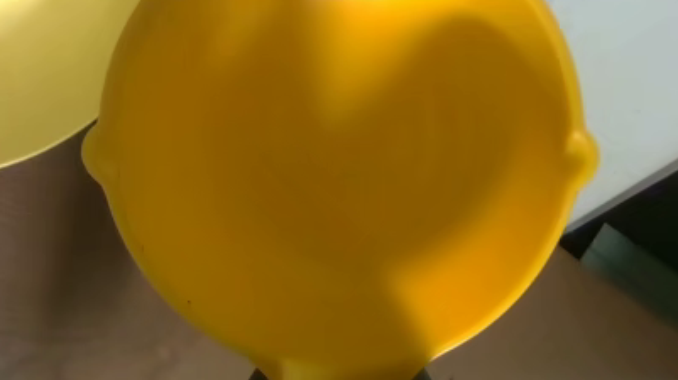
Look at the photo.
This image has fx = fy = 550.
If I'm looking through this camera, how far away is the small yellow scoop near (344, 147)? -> I'd estimate 0.100 meters.
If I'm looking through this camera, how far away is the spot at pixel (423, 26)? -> I'd estimate 0.092 meters.
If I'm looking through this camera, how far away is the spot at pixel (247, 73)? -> I'd estimate 0.094 meters.
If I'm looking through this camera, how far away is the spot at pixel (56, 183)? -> I'd estimate 0.350 meters.
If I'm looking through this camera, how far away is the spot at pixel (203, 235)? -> I'd estimate 0.091 meters.
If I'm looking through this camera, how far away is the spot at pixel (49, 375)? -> I'd estimate 0.523 meters.
